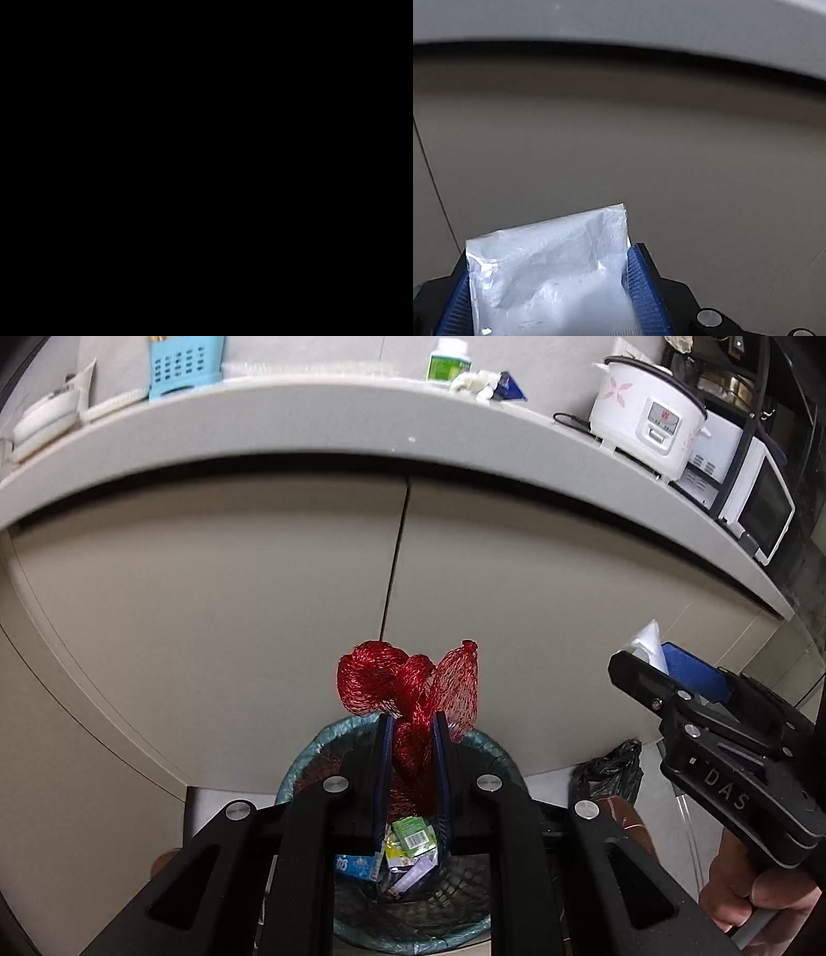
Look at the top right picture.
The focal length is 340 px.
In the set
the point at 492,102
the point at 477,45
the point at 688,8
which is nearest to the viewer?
the point at 688,8

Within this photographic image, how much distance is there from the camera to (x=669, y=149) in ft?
0.731

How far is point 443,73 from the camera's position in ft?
0.612

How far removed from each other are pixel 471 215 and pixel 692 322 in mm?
251

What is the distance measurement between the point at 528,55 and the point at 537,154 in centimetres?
7.4

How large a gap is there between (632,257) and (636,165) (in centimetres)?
12.4

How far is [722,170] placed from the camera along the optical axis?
233 millimetres

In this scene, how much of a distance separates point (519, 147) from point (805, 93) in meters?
0.195

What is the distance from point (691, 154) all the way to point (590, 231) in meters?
0.126

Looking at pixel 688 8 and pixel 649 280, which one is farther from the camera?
pixel 688 8

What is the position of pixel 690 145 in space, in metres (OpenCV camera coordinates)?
(0.047, -0.015, 0.220)

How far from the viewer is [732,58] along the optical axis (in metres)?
0.164

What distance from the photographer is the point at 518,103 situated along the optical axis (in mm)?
202

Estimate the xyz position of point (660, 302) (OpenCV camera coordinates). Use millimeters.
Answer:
(12, 37, 87)

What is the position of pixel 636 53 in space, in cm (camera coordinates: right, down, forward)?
(1.1, -6.2, 17.8)

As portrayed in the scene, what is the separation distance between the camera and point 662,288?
93 millimetres

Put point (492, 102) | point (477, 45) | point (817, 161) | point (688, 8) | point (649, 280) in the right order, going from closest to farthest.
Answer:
point (649, 280) < point (688, 8) < point (477, 45) < point (492, 102) < point (817, 161)

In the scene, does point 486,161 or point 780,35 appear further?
point 486,161

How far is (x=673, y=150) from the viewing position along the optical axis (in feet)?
0.733

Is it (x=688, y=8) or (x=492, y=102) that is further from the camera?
(x=492, y=102)

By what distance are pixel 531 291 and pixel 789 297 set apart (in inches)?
15.19

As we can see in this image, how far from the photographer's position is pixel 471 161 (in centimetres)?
23.6

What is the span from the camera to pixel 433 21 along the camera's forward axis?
0.478ft
